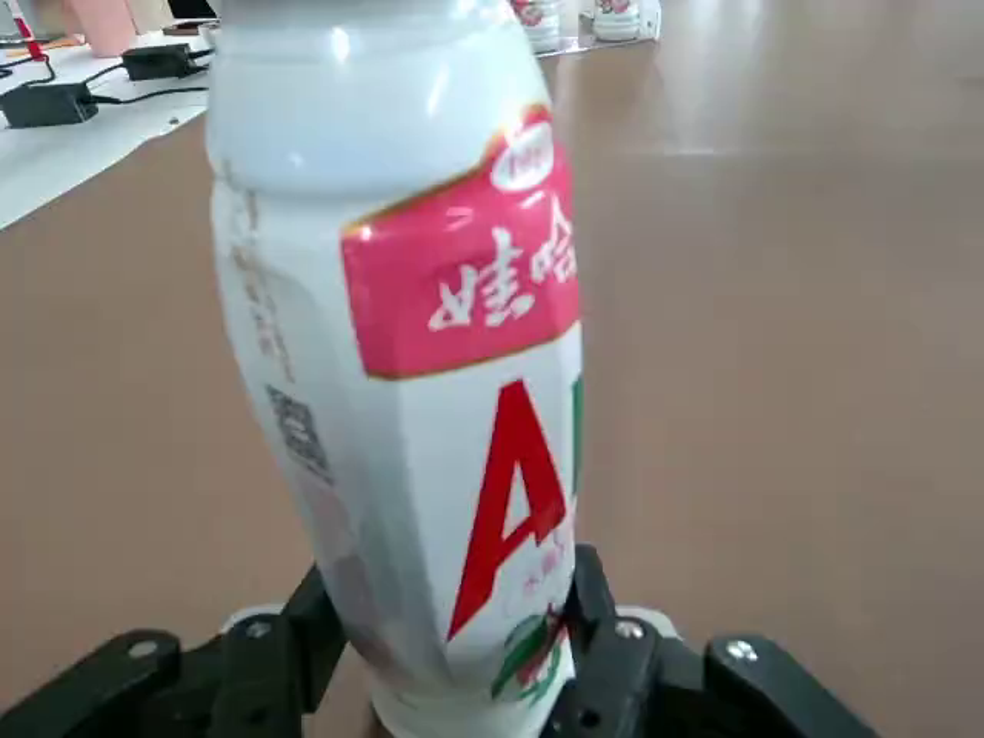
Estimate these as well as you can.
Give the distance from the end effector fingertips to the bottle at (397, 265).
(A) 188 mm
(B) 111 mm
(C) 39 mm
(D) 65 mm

B

